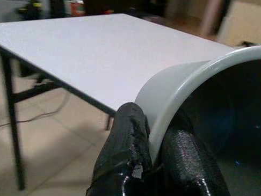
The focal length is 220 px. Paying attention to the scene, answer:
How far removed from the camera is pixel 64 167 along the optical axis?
3.212ft

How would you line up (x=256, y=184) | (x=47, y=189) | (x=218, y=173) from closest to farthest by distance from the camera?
1. (x=218, y=173)
2. (x=256, y=184)
3. (x=47, y=189)

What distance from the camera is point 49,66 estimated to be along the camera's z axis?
0.432 metres

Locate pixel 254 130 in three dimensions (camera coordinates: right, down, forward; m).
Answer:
(0.072, 0.019, 0.125)

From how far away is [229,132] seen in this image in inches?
5.30

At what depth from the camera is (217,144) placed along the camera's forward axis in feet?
0.458

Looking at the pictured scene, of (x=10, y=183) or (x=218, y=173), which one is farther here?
(x=10, y=183)

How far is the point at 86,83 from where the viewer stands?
1.313 ft

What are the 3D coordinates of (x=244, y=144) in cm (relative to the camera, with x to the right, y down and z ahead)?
(6.7, 2.8, 12.9)

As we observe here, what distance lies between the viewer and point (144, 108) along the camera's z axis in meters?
0.089

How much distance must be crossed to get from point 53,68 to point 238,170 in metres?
0.381

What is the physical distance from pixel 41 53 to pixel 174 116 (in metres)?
0.466

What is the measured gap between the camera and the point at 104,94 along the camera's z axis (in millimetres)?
378

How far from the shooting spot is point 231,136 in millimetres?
134

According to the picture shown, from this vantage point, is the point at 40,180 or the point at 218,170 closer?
the point at 218,170

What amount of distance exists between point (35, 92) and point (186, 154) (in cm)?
75.3

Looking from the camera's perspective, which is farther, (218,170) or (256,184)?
(256,184)

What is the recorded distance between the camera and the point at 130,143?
0.061 meters

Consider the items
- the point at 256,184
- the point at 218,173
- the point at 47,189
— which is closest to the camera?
the point at 218,173

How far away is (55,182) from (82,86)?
682 millimetres

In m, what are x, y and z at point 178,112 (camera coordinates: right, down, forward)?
(0.016, 0.005, 0.076)

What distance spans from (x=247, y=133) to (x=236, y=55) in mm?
76
